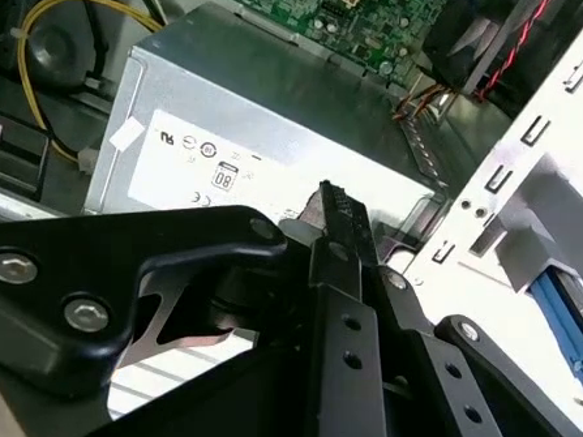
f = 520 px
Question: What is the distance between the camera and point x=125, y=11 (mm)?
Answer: About 303 millimetres

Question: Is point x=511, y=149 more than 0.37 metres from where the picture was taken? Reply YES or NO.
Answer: NO

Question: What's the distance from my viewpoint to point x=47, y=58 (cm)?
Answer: About 34.6 centimetres

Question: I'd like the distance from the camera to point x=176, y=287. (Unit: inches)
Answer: About 3.9 inches

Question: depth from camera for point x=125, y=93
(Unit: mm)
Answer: About 204 millimetres

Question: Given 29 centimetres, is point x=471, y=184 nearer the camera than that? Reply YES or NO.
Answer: YES

